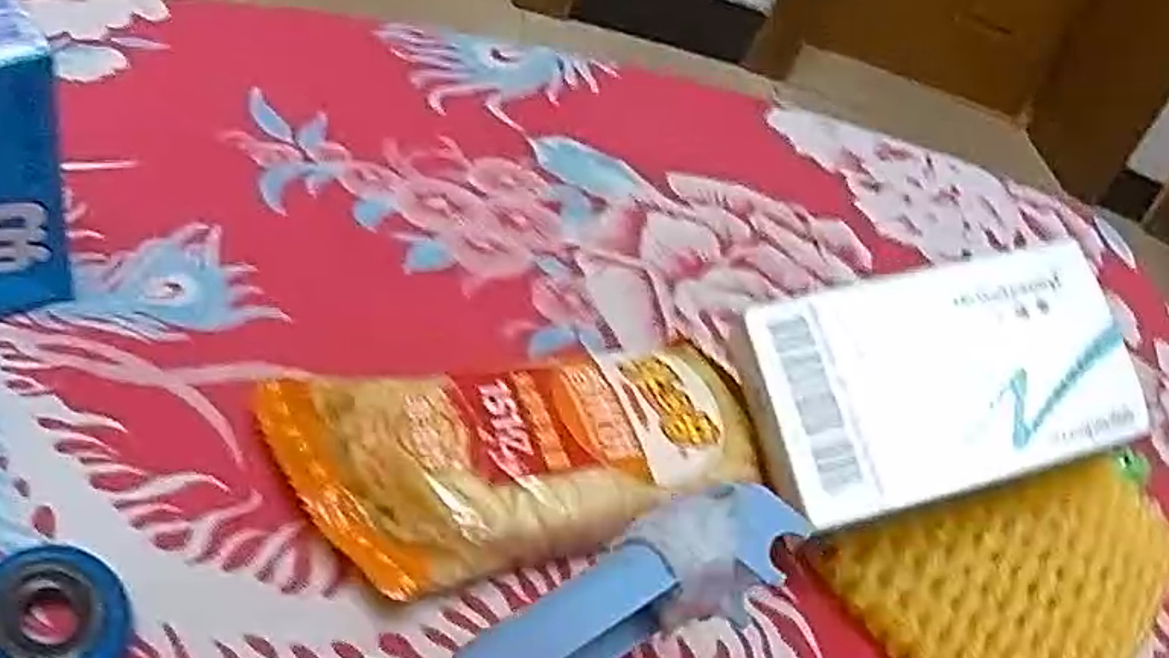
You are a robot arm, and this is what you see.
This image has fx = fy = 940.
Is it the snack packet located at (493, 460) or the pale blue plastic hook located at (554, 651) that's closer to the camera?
The pale blue plastic hook
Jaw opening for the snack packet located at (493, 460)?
3.7 cm
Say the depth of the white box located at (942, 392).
16.8 cm
